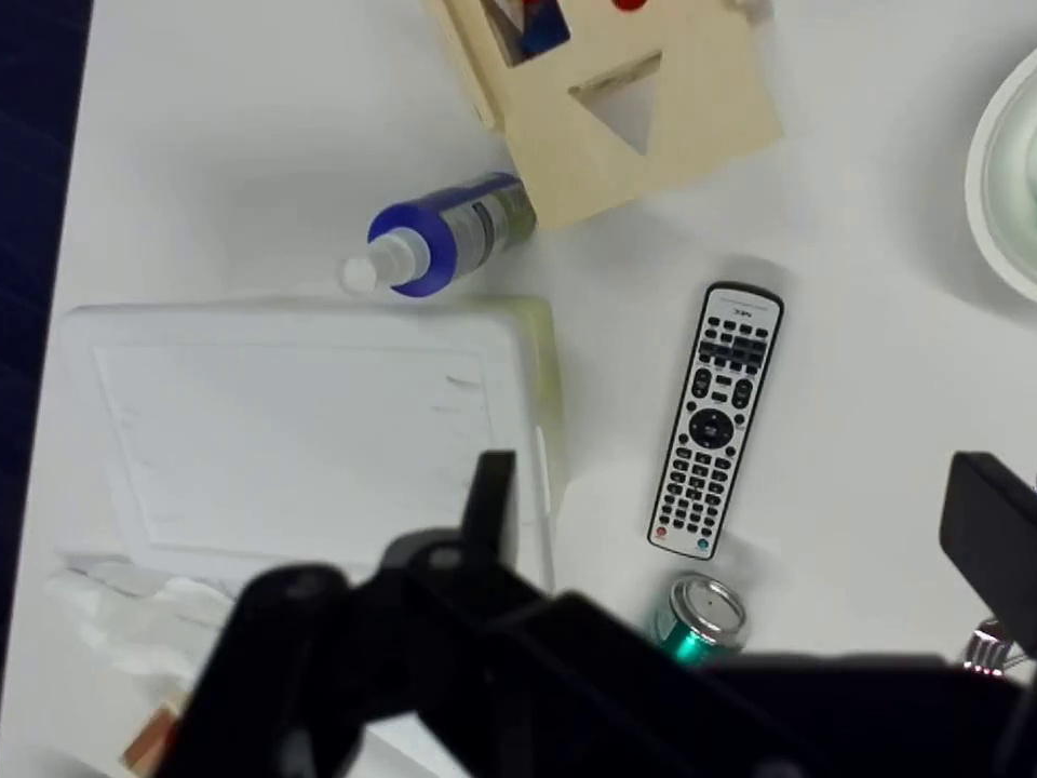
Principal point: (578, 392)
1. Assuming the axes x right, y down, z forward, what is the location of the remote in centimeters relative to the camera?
(10.4, -5.2, 50.5)
